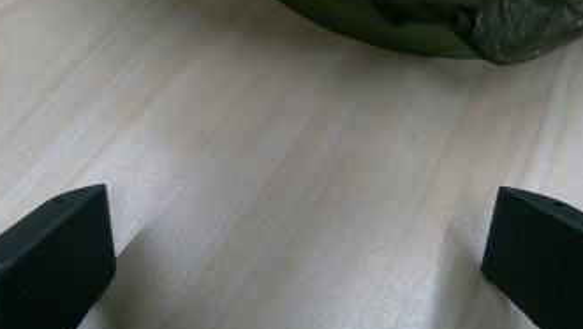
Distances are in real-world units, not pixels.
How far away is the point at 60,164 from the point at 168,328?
5.7 centimetres

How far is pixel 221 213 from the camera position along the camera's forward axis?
102 millimetres

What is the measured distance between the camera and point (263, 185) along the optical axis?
10.7 centimetres

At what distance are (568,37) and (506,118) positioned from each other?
0.037 meters

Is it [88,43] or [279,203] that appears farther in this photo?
[88,43]

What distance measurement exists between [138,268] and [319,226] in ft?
0.158

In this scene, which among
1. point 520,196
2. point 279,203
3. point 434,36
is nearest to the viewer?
point 520,196

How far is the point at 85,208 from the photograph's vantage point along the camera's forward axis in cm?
7.0

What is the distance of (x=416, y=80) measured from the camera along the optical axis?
129 mm

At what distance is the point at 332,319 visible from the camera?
0.092m

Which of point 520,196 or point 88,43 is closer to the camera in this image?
point 520,196

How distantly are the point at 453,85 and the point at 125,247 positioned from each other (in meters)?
0.111

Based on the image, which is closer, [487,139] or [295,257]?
[295,257]

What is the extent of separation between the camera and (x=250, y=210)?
103 mm

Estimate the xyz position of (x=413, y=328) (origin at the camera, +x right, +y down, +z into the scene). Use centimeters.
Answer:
(2.9, 3.9, 9.2)

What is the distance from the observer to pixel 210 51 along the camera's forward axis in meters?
0.129

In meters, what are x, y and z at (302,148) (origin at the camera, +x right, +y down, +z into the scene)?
(0.003, -0.005, 0.113)

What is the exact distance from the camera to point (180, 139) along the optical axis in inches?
4.41

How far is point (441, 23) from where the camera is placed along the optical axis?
0.117 metres

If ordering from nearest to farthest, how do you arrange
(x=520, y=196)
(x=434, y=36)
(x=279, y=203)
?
(x=520, y=196) < (x=279, y=203) < (x=434, y=36)

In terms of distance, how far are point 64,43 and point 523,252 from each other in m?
0.146

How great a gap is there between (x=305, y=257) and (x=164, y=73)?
0.245ft

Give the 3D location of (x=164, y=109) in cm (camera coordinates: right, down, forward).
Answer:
(-3.9, -1.7, 11.6)
